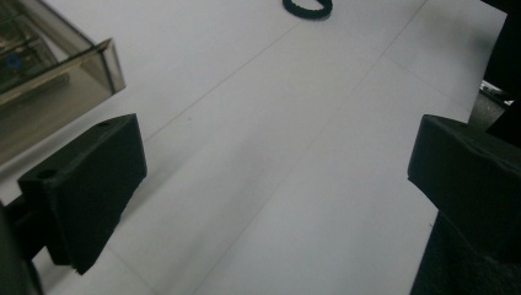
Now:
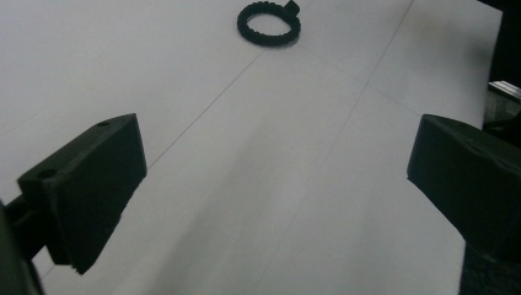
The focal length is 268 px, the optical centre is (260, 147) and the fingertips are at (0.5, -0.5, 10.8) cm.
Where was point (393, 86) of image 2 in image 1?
[405, 58]
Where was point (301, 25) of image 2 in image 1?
[333, 5]
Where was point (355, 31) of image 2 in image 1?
[377, 15]
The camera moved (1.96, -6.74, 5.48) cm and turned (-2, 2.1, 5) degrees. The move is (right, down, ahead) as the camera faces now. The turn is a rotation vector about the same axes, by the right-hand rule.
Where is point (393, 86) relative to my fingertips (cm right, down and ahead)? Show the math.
In image 1: (405, 58)
Lens distortion: small
Without the rotation = (405, 58) rotated by (2, -2.1, -5) degrees = (386, 37)
Shift in y = 37 - 86 = -49 px
Pixels from centre = 37 - 147 = -110 px
Depth = (focal length · move down - pixels from centre · move ahead) / shift = (268 · (-6.74) - (-110) · 5.48) / (-49) = (-1806.32 - (-602.8)) / (-49) = -1203.52 / (-49) = 24.6 cm
Right of the camera ≈ 12.3 cm
Down from the camera ≈ -5.7 cm
Offset = (right, down, depth) - fingertips = (12.3, -5.7, 24.6) - (0.5, -0.5, 10.8) = (11.8, -5.2, 13.8) cm
Between the fingers? no
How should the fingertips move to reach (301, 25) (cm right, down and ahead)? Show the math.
In image 1: (333, 5)
Lens distortion: small
Without the rotation = (333, 5) rotated by (2, -2.1, -5) degrees = (311, -11)
Shift in y = -11 - 25 = -36 px
Pixels from centre = -11 - 147 = -158 px
Depth = (focal length · move down - pixels from centre · move ahead) / shift = (268 · (-6.74) - (-158) · 5.48) / (-36) = (-1806.32 - (-865.84)) / (-36) = -940.48 / (-36) = 26.1 cm
Right of the camera ≈ 4.1 cm
Down from the camera ≈ -12.1 cm
Offset = (right, down, depth) - fingertips = (4.1, -12.1, 26.1) - (0.5, -0.5, 10.8) = (3.6, -11.6, 15.3) cm
Between the fingers? no
